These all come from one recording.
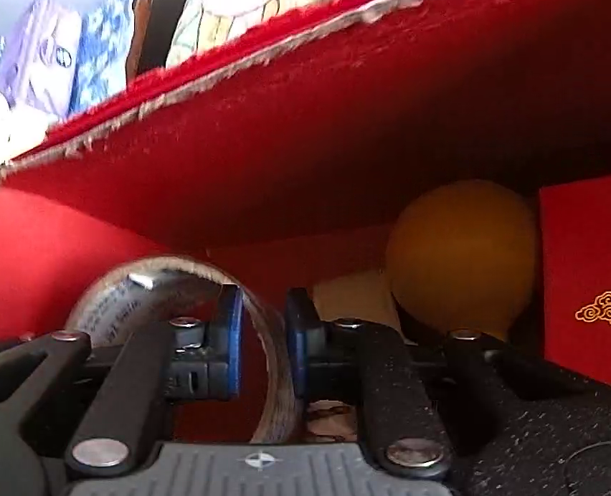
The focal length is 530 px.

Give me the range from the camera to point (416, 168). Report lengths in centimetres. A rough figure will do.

18

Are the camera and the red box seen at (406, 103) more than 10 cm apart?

Yes

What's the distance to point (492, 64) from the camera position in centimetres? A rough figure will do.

12

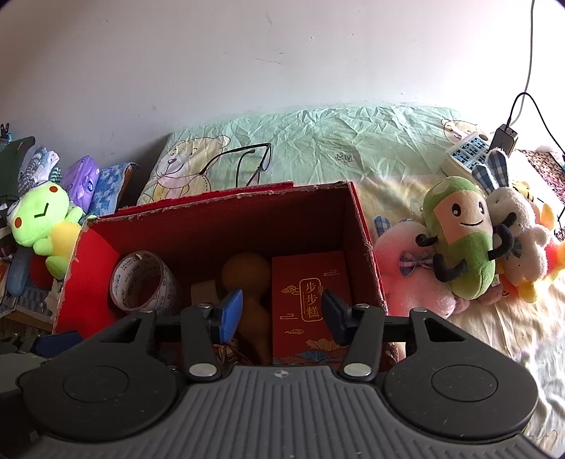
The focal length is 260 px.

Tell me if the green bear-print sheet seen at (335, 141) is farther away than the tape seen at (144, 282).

Yes

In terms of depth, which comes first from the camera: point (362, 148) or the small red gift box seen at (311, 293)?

small red gift box seen at (311, 293)

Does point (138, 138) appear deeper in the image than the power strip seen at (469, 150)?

Yes

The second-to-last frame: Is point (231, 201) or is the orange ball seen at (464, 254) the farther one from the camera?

point (231, 201)

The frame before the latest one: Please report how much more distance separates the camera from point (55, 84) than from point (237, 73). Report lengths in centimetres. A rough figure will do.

33

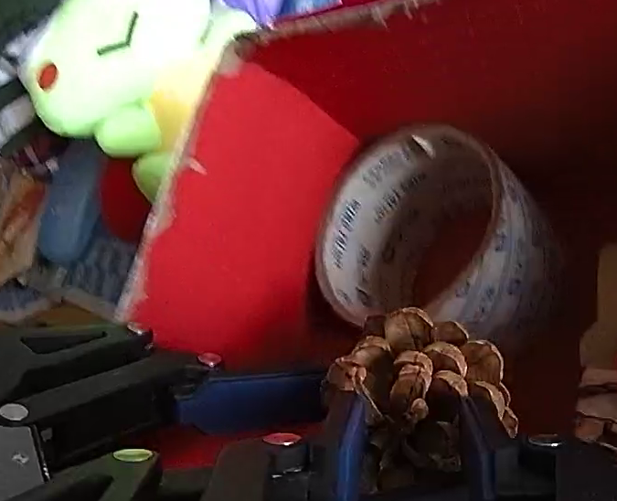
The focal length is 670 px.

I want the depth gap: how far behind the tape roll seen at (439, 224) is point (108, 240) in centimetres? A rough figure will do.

27

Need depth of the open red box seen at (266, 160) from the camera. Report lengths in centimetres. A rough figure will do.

25

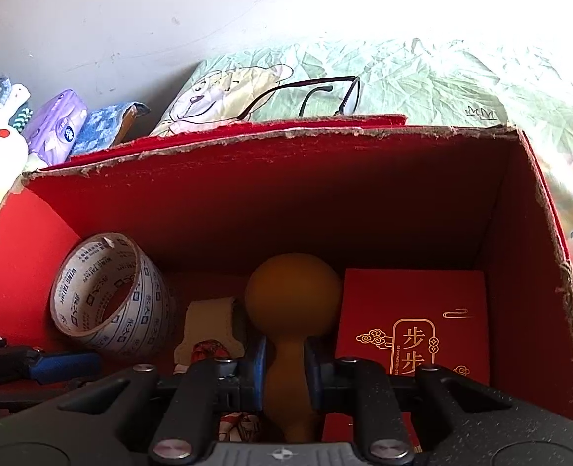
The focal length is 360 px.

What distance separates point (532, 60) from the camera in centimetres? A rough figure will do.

36

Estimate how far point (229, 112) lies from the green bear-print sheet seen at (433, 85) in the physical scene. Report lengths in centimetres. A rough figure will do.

23

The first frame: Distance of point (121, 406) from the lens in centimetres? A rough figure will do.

7

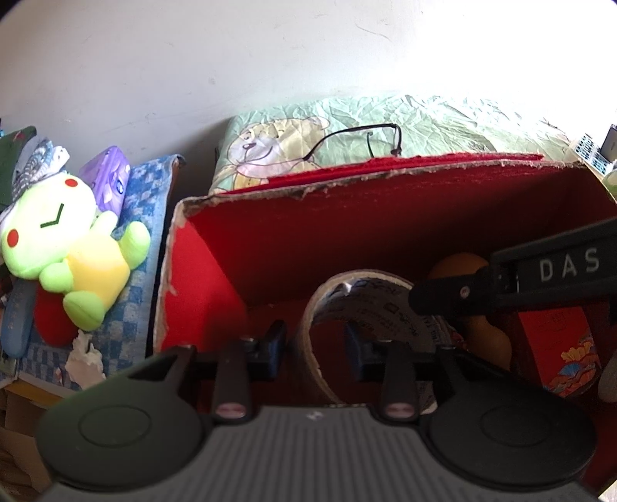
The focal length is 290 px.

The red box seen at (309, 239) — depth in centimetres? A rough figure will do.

17

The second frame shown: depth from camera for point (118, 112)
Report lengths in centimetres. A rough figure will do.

50

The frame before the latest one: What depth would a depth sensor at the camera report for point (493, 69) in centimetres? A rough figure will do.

36

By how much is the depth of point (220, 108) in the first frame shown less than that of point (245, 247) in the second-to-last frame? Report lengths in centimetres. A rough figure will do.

8

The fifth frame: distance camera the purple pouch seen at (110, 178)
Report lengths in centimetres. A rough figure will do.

34

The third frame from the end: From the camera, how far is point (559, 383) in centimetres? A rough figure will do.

23

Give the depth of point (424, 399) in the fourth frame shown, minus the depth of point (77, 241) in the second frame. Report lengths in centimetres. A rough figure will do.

-14

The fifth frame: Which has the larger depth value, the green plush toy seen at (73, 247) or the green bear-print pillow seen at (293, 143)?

green bear-print pillow

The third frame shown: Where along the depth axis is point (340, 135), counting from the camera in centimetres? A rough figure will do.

27

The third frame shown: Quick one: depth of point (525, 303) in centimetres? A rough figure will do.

22

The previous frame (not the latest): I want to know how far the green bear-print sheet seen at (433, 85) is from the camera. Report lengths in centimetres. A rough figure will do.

36

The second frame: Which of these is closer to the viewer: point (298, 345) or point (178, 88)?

point (298, 345)

